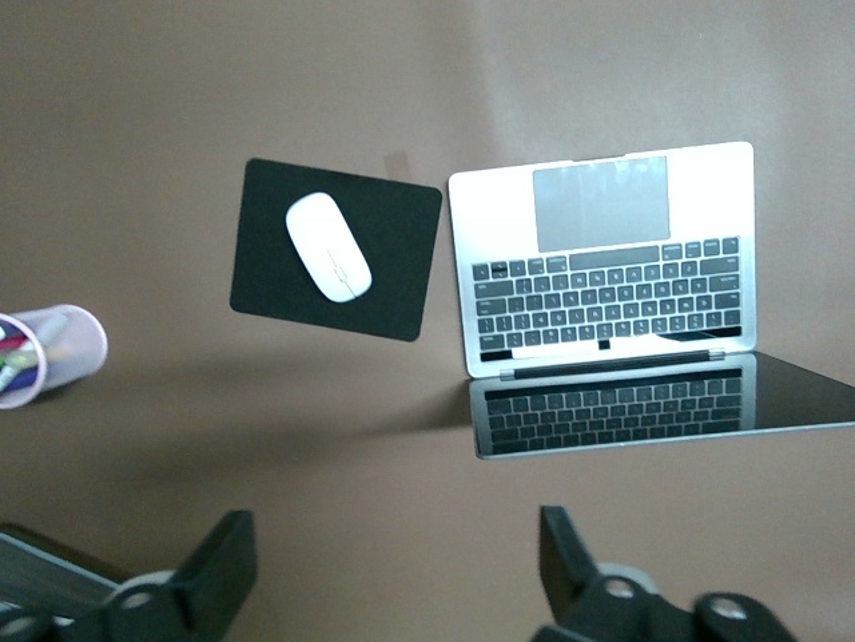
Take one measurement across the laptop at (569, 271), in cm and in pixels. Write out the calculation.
Actual size ≈ 30.1 cm
Opposite edges: (459, 284), (753, 252)
Size in the image = √((753 - 459)² + (284 - 252)²) = 296 px
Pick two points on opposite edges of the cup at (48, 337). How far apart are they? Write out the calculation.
Actual size ≈ 7.9 cm
Opposite edges: (44, 309), (55, 386)
Size in the image = √((55 - 44)² + (386 - 309)²) = 78 px
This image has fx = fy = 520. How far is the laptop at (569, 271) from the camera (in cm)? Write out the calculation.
Distance from the camera = focal length · actual size / size in the image = 520 · 30.1 / 296 = 52.9 cm
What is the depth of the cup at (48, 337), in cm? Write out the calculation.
Distance from the camera = focal length · actual size / size in the image = 520 · 7.9 / 78 = 52.7 cm
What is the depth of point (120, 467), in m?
0.582
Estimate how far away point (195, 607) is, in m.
0.114
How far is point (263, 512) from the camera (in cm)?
58.4
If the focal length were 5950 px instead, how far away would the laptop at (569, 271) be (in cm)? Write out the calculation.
Distance from the camera = focal length · actual size / size in the image = 5950 · 30.1 / 296 = 605.1 cm
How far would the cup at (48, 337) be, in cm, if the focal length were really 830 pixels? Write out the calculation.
Distance from the camera = focal length · actual size / size in the image = 830 · 7.9 / 78 = 84.1 cm
